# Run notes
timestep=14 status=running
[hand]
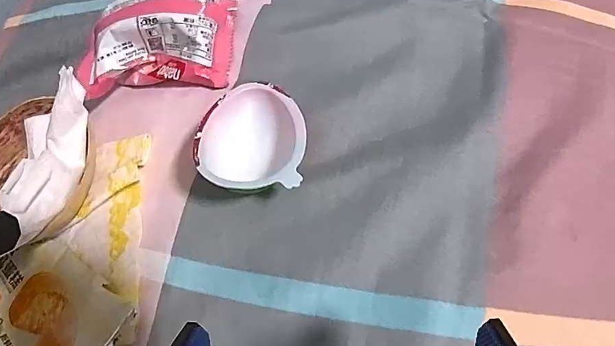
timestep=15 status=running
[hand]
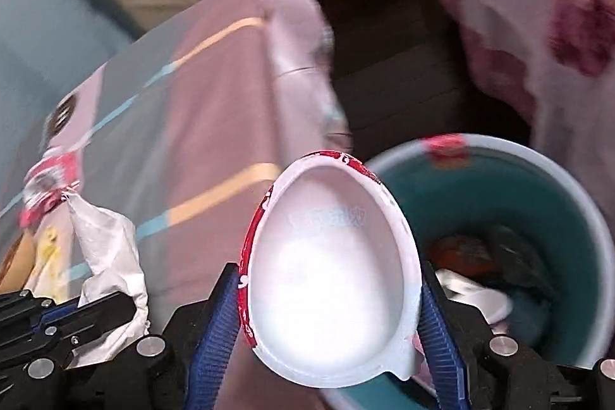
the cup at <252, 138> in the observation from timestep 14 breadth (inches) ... 2
